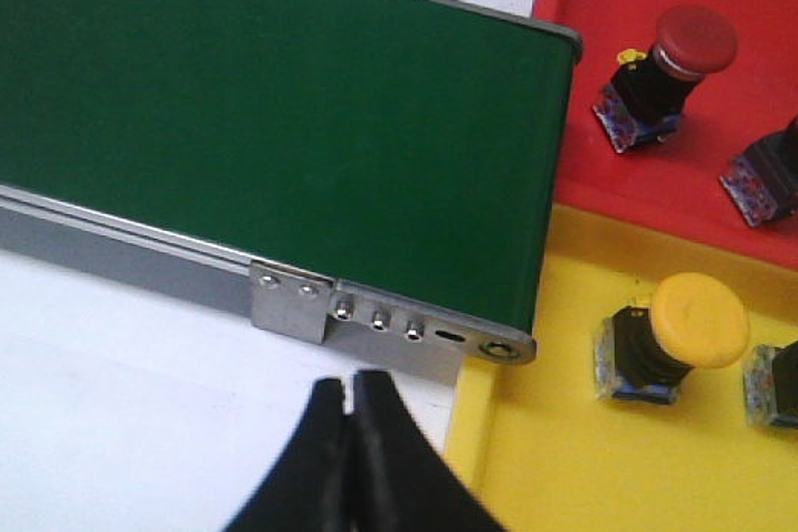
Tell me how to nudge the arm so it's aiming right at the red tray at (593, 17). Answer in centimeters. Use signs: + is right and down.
14.2, -3.1
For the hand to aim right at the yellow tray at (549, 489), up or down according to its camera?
down
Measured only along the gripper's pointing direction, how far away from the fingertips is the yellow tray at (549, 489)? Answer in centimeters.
16.6
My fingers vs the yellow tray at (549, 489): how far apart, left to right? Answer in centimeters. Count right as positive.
8.3
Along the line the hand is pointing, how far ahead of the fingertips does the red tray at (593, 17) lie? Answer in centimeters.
36.8
